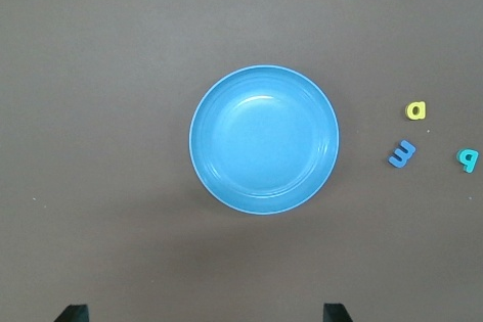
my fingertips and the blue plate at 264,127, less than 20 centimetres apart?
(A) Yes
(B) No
(B)
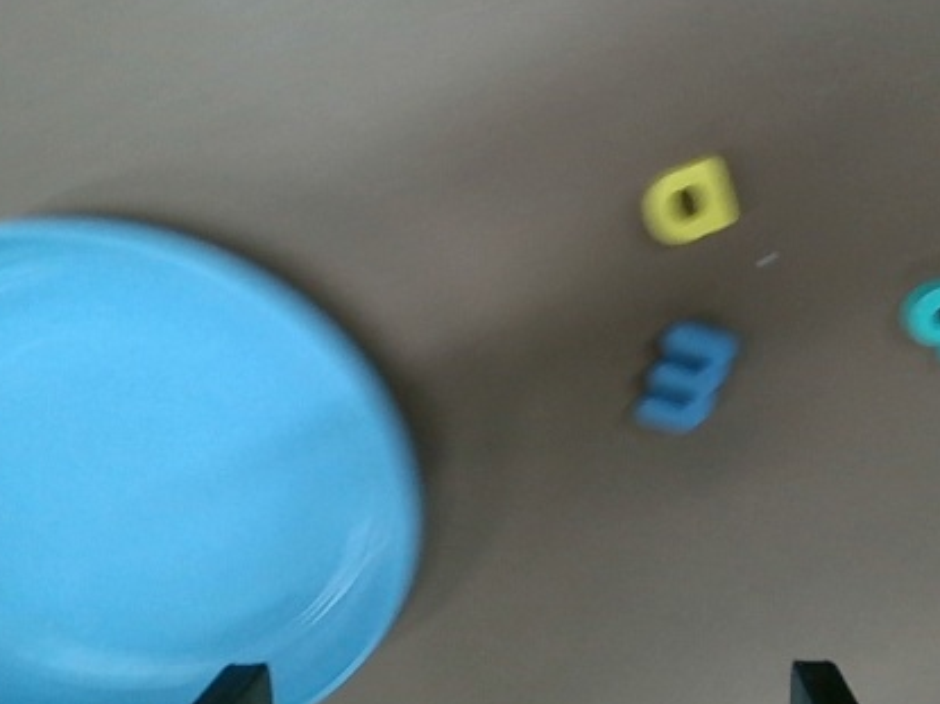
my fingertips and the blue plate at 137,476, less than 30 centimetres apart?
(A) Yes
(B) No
(A)
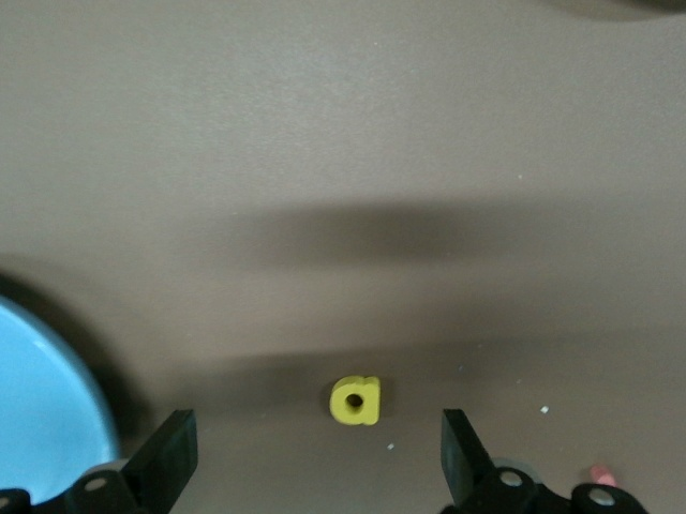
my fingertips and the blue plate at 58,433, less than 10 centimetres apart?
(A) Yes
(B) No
(B)
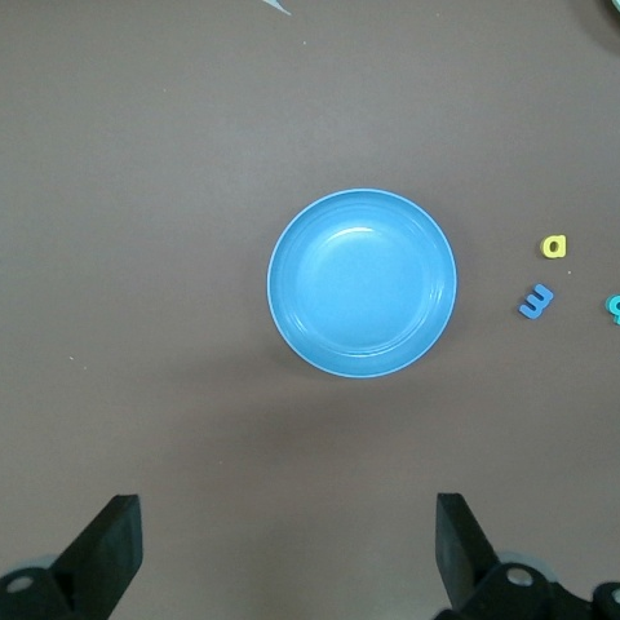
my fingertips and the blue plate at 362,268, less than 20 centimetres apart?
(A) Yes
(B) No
(B)
